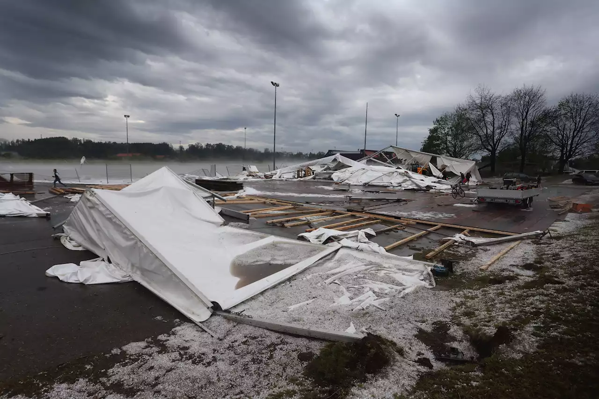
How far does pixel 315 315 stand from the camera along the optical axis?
4.01 meters

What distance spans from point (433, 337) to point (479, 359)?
54 centimetres

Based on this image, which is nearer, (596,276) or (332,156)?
(596,276)

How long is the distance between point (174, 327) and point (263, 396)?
5.53 ft

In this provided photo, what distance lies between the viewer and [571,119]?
4562cm

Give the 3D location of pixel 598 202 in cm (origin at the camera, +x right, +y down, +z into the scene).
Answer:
(1475, 16, 1551)

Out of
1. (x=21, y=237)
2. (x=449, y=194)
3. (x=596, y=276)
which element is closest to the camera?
(x=596, y=276)

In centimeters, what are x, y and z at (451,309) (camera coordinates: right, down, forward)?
(208, 150, 429)

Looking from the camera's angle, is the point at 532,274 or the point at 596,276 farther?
the point at 532,274

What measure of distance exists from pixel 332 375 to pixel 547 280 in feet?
13.4

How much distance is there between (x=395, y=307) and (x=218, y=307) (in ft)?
7.85

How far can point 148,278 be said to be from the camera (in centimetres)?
495

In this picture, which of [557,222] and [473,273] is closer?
[473,273]

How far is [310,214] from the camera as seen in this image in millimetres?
11898

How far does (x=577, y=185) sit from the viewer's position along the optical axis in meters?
29.2

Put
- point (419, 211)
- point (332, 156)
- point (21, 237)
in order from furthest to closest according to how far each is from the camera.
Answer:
point (332, 156), point (419, 211), point (21, 237)

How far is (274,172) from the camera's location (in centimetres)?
3947

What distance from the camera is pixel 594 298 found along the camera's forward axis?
395 cm

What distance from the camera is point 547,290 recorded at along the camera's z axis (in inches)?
177

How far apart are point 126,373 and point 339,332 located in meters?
2.12

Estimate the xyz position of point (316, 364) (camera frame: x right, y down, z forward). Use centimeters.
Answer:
(16, 158, 301)

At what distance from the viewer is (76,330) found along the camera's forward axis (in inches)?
146

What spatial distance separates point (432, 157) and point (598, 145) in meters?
28.6
